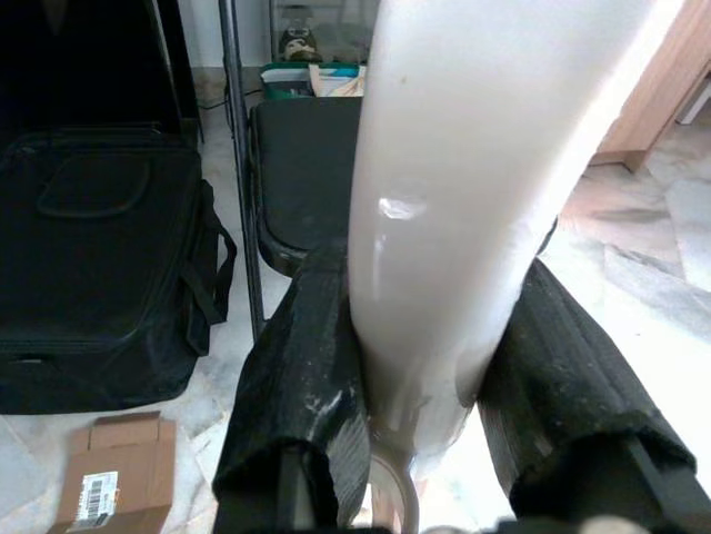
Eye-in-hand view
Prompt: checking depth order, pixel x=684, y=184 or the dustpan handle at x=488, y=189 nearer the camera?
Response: dustpan handle at x=488, y=189

